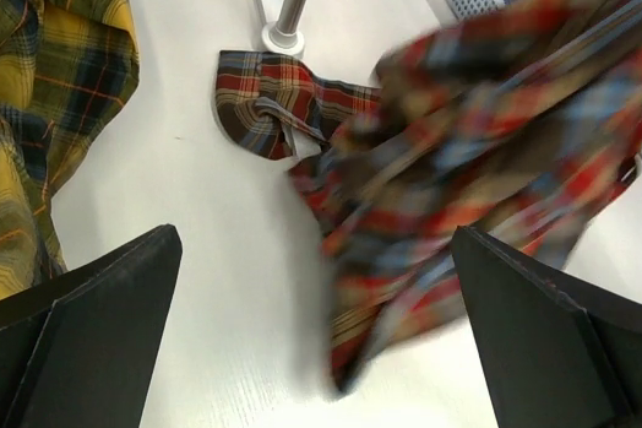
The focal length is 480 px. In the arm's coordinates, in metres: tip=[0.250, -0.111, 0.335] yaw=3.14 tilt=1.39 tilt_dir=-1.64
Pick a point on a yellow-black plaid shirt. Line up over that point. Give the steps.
Yellow-black plaid shirt: pixel (34, 49)
Where the gripper would land: (202, 370)
Gap right in the image ≈ -0.163 m
Gap up in the image ≈ 0.196 m
Image right, in the arm's axes = (cos(yaw), sin(yaw)) = (cos(3.14), sin(3.14)) = (-1.000, 0.002)
Image up, in the arm's axes = (-sin(yaw), cos(yaw)) = (-0.002, -1.000)
Move = gap right × image right + gap up × image up = -0.163 × (-1.000, 0.002) + 0.196 × (-0.002, -1.000) = (0.163, -0.196) m
Goal = tip + move = (0.250, -0.111) + (0.163, -0.196) = (0.413, -0.307) m
Length of the move = √(0.163² + (-0.196)²) = 0.255 m
Lined up before moving (within 0.02 m)? 0.255 ≥ 0.02, so no
